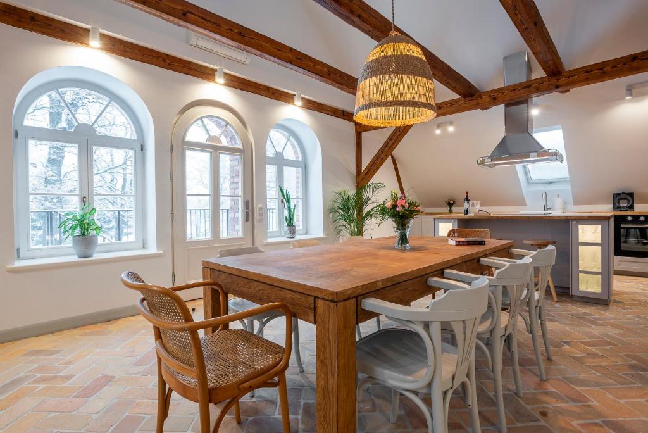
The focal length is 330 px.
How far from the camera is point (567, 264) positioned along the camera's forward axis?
3.99m

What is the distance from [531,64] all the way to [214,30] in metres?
4.00

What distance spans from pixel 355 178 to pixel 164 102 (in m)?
3.42

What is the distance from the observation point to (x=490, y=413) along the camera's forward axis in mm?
1698

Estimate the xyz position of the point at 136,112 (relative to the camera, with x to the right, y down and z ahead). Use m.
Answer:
(-2.05, -1.13, 3.58)

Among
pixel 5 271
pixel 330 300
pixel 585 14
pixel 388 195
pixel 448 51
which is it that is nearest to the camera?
pixel 330 300

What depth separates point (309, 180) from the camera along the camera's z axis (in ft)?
18.1

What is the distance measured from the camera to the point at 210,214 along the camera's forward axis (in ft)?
13.2

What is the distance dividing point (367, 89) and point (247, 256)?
1.35 metres

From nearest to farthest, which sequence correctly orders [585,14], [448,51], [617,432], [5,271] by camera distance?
[617,432] → [5,271] → [585,14] → [448,51]

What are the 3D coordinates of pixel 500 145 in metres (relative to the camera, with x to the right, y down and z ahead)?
(2.50, -1.00, 4.62)

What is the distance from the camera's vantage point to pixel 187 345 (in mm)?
1172

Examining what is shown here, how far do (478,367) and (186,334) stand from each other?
1934 mm

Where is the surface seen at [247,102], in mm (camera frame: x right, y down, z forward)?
(-991, -1485, 4258)

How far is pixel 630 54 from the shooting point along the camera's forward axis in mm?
3721

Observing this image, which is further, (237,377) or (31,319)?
(31,319)

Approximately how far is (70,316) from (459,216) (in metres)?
4.52

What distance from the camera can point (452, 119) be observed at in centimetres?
565

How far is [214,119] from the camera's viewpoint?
4.06 meters

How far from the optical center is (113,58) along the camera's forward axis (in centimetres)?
314

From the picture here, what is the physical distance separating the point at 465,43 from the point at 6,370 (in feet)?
18.3

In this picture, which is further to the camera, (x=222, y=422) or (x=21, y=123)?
(x=21, y=123)

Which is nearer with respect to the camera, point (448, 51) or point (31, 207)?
point (31, 207)
